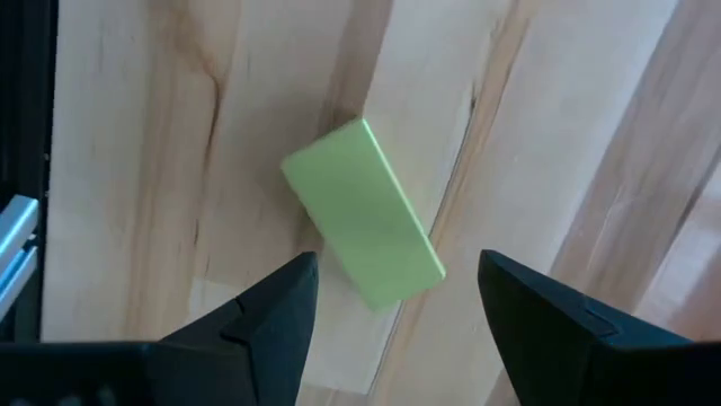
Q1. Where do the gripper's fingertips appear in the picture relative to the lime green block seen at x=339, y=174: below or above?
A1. The gripper's fingertips appear below the lime green block seen at x=339, y=174 in the picture.

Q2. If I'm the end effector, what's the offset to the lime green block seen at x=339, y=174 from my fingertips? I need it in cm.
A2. 1.9 cm left, 2.5 cm up and 1.2 cm forward in the hand's frame.

